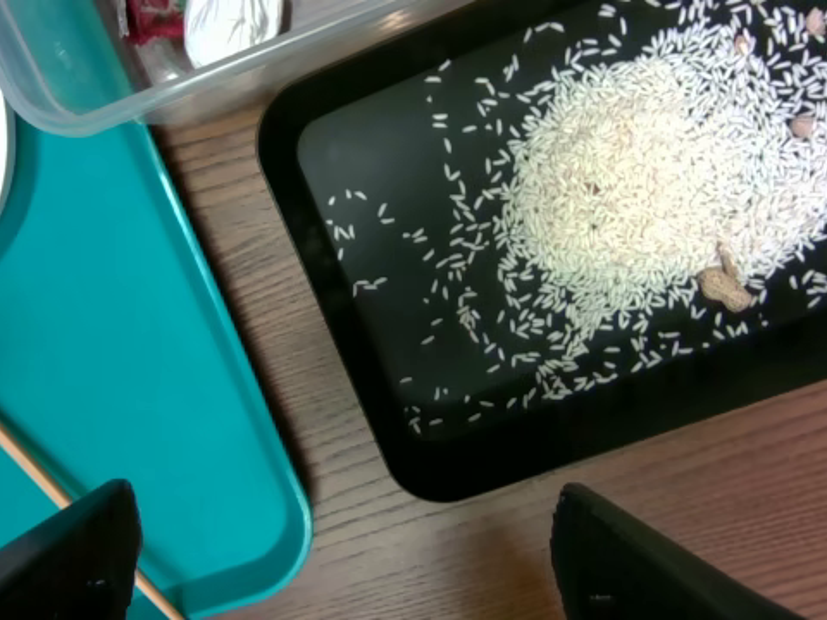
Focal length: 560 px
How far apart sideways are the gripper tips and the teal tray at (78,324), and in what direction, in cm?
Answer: left 13.2 cm
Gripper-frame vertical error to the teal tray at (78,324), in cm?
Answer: down 5.1 cm
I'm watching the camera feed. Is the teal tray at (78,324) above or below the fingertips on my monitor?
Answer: above
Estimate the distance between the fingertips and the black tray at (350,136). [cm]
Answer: 19.0 cm
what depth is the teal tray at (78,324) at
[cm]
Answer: 27.5 cm
